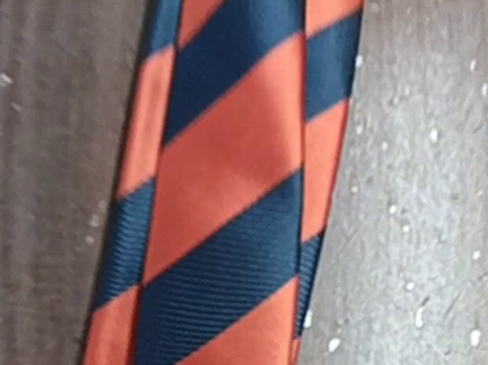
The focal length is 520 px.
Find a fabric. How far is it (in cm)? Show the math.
Position in the image: (240, 112)
Opposite edges: (120, 178), (327, 218)
Size in pixels = sqrt((327 - 120)**2 + (218 - 178)**2) = 211 px
Physical size ~ 5.1 cm
Distance = focal length * physical size / size in pixels = 520 * 5.1 / 211 = 12.6 cm
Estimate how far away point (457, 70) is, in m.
0.13
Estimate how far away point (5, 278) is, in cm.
12.3
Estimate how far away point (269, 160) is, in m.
0.12
